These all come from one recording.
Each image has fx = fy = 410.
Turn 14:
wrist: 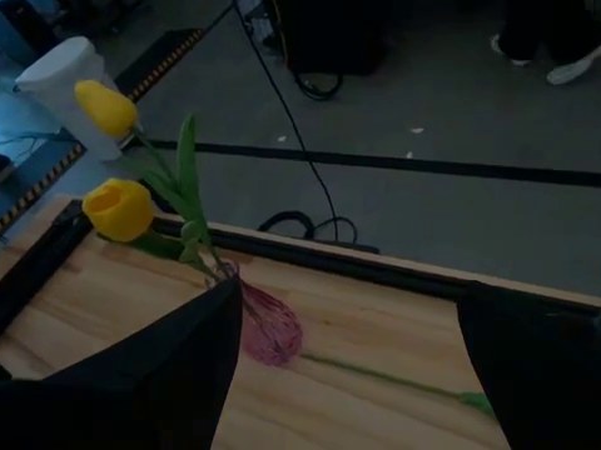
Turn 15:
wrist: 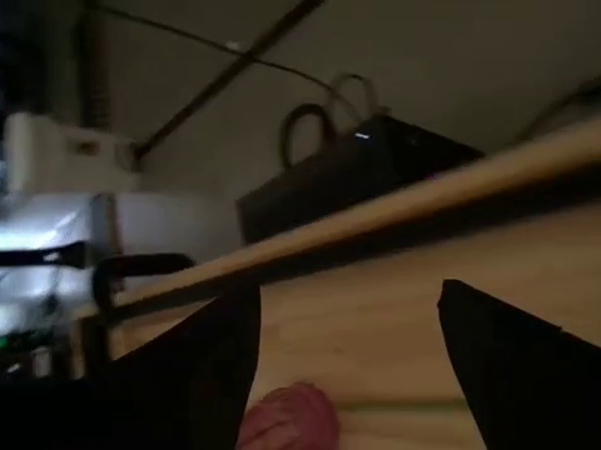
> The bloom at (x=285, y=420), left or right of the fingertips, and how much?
Left by 3.5 centimeters
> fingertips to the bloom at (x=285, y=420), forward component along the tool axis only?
Around 14.8 centimeters
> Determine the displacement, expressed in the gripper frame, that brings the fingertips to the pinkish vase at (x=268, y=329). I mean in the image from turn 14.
Left by 6.2 centimeters, down by 20.0 centimeters, forward by 27.3 centimeters
